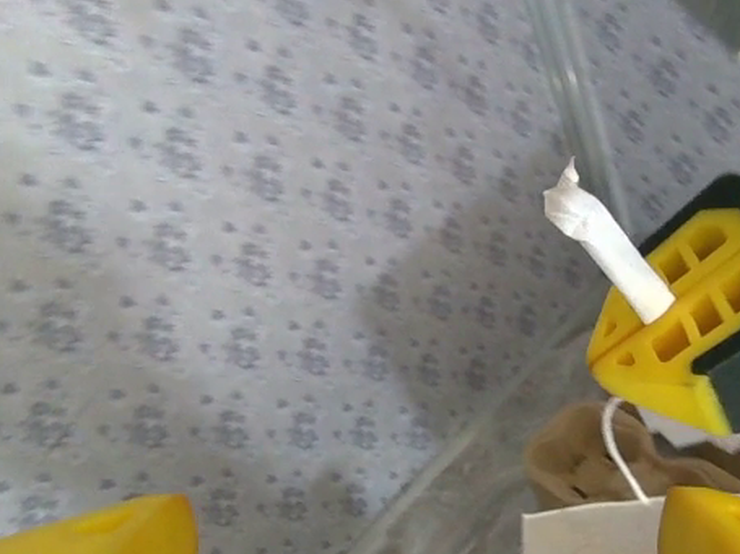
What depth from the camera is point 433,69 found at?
0.737m

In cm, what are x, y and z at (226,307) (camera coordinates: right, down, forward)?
(-14.2, 3.1, 64.7)

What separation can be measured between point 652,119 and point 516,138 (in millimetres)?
175

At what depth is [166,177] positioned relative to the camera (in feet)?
1.941

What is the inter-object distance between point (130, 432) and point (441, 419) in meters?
0.398

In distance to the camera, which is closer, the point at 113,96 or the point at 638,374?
the point at 638,374

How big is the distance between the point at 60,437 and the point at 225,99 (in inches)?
13.37

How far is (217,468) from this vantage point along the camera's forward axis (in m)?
0.672

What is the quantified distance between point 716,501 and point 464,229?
74.2cm

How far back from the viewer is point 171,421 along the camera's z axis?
0.635m

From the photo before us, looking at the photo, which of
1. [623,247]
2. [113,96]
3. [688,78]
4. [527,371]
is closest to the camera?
[623,247]

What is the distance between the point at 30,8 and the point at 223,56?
0.156 m

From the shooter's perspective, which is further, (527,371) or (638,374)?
(527,371)

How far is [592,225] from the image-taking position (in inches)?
5.91

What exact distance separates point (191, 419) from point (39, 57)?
1.146ft

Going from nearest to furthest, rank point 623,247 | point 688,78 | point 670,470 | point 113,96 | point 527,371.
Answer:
point 623,247, point 670,470, point 113,96, point 688,78, point 527,371

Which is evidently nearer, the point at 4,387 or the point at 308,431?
the point at 4,387

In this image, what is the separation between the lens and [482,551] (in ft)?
2.246

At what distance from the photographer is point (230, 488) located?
683 mm

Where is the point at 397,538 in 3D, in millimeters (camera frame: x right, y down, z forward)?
(33, 311, 750)

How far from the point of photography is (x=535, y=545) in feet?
1.265

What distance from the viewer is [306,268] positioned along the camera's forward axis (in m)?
0.691

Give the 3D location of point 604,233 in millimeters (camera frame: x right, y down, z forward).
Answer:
(58, -11, 154)
